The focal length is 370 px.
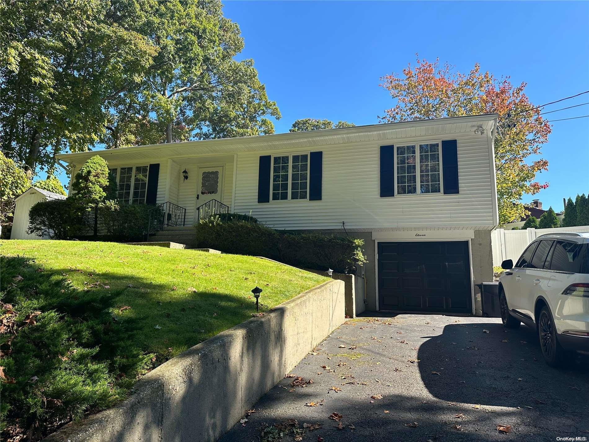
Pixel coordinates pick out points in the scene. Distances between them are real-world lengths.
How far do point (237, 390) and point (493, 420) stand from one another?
2.29 metres

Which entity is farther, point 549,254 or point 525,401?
point 549,254

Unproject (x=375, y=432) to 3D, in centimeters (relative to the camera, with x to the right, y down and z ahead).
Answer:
(68, 177, 312)

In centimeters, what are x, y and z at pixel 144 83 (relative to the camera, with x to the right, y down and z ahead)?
(-849, -778, 2116)

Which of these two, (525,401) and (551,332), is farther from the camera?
(551,332)

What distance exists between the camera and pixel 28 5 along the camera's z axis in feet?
52.1

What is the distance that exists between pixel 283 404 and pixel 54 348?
2.28 m

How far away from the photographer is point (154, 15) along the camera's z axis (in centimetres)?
2055

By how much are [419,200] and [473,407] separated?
325 inches

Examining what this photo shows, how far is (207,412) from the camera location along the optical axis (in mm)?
2840

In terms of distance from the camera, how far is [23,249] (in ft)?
22.6

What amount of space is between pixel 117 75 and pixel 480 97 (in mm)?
19019

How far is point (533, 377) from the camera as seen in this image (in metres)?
4.32

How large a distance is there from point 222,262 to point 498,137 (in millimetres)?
18695

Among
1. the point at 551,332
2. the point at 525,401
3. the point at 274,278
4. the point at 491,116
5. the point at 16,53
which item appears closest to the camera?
the point at 525,401

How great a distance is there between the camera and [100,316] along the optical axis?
8.89ft

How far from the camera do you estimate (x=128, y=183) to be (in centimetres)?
1442

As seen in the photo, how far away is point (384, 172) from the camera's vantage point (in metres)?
11.6

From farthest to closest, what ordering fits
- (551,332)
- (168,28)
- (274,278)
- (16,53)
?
(168,28)
(16,53)
(274,278)
(551,332)

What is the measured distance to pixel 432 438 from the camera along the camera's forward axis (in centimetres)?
299

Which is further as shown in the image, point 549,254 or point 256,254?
point 256,254

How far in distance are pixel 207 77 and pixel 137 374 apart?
26.5 meters

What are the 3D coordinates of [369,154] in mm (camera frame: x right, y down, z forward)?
(2412, -2119, 11961)
